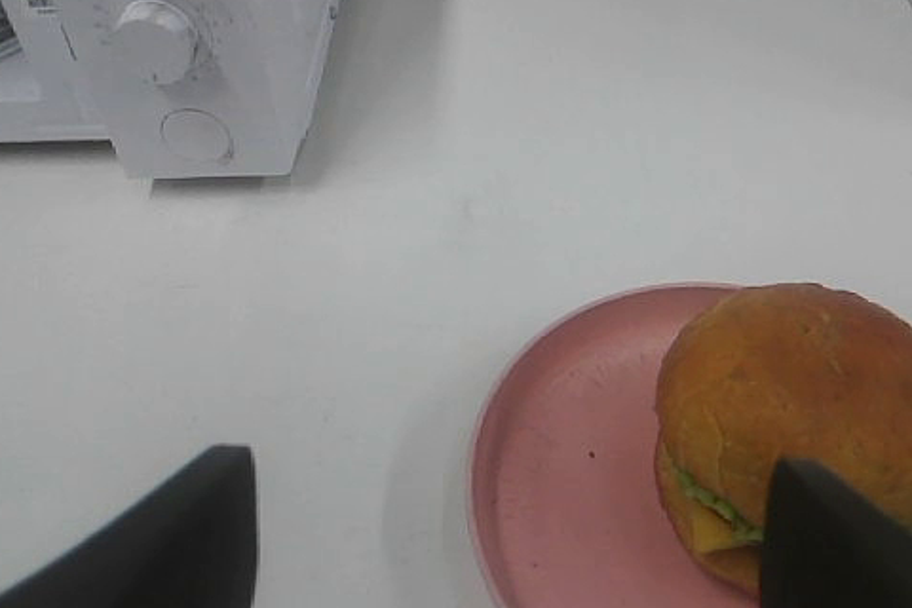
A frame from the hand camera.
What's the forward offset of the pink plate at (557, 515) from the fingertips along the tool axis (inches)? 8.4 in
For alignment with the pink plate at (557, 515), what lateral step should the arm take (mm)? Right 20 mm
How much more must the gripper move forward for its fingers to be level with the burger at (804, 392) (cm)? 12.9 cm
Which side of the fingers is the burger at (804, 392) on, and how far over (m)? Right 0.081 m
